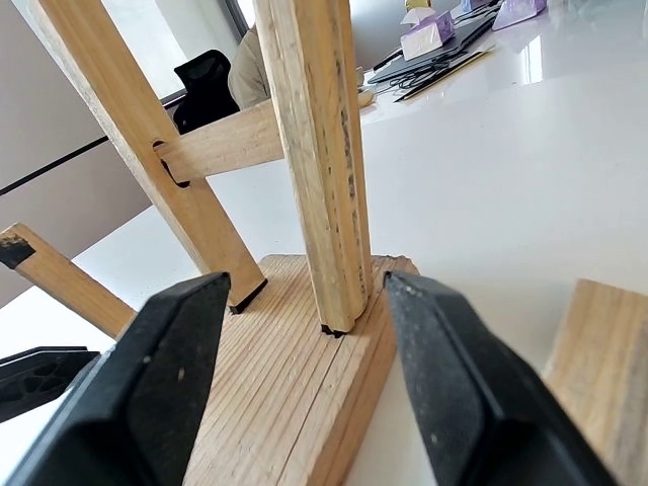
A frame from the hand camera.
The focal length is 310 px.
farther target (the point at (x=298, y=271), the point at (x=311, y=204)) - The point at (x=298, y=271)
the point at (x=458, y=72) rearward offset from the point at (x=66, y=354) - 0.41 metres
measured depth of the point at (x=463, y=88) - 0.49 metres
range delta the point at (x=508, y=237) minus the point at (x=154, y=394) - 0.14 metres
